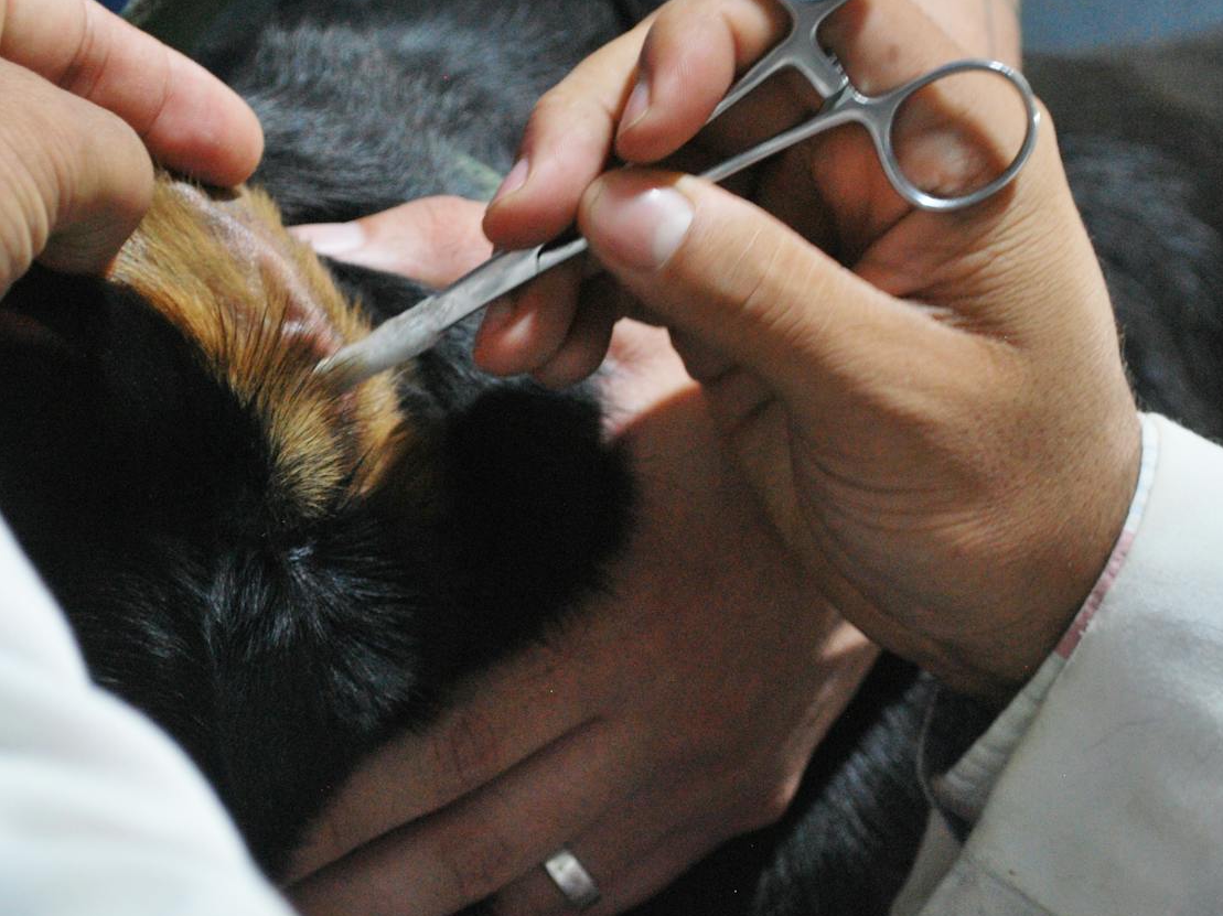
> Along the viewing direction, how far away is the surgical scissors seen at <776, 61>?
a: 32.9 inches
b: 15.4 inches
b
